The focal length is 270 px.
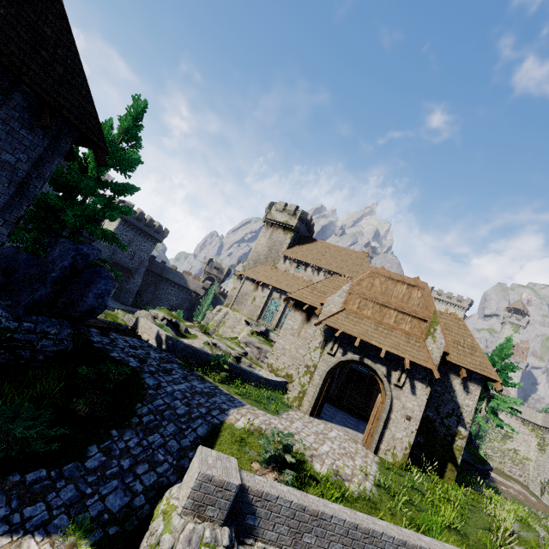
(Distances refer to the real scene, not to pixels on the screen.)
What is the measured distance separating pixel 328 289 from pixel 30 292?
16539mm

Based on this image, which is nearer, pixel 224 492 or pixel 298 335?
pixel 224 492

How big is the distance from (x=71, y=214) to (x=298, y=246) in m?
38.3

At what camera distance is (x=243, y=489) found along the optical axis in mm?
6156

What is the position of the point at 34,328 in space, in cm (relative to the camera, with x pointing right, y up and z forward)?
(-717, -163, 821)

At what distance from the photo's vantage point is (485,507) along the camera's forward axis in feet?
40.1

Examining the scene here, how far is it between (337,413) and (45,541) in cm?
1664

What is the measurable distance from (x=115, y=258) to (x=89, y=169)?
4621 centimetres

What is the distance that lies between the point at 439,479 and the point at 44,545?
1644 centimetres

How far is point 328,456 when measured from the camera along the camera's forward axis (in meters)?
10.1

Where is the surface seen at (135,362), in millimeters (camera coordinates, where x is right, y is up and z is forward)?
(-5455, -3441, 10742)

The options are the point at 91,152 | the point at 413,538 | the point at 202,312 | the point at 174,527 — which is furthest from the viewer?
the point at 202,312

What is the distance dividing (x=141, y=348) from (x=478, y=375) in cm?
1789

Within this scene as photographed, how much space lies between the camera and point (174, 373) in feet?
37.3

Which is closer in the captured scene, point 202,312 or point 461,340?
point 461,340

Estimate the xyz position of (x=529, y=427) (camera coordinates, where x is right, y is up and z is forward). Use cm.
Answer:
(5863, -3518, 6306)

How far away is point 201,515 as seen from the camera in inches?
222

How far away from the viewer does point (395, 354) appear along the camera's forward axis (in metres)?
14.4

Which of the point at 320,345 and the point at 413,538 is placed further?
the point at 320,345

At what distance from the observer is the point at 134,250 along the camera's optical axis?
53.9 metres

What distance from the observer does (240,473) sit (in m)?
6.46

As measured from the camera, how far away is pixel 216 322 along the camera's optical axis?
4028cm

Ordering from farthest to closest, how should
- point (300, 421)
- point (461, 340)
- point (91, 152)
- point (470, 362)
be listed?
point (461, 340) → point (470, 362) → point (300, 421) → point (91, 152)
